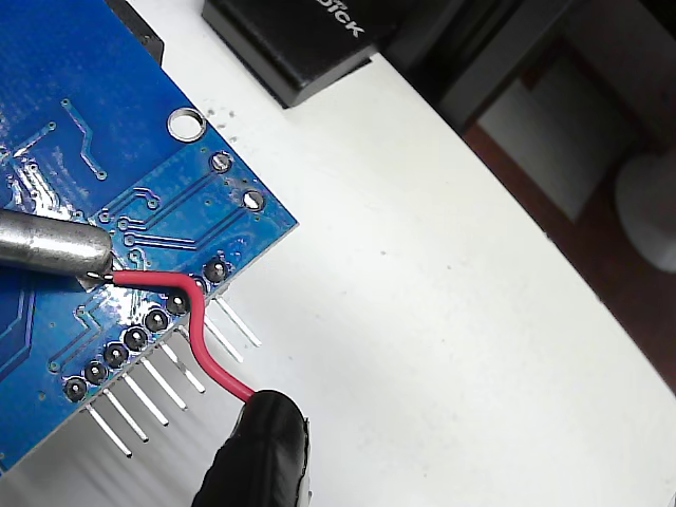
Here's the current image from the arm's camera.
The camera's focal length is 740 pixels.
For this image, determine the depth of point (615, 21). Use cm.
60 cm
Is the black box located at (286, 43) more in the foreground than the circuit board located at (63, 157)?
no
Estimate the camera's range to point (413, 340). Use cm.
22 cm
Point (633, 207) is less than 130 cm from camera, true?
yes
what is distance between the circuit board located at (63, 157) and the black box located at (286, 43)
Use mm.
110 mm
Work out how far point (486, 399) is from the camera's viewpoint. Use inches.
9 in
